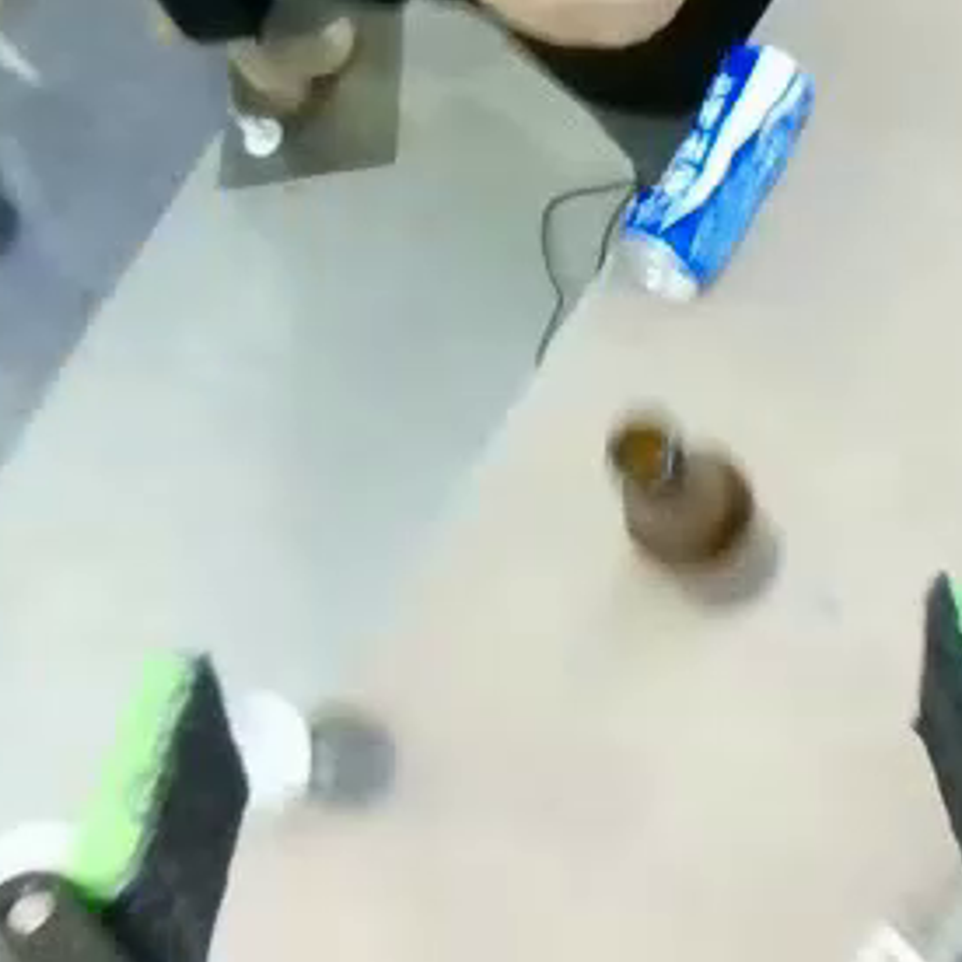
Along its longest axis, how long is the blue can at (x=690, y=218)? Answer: 13.7 centimetres
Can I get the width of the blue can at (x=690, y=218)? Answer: 4.7 centimetres
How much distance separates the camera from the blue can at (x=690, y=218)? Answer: 60.5 centimetres
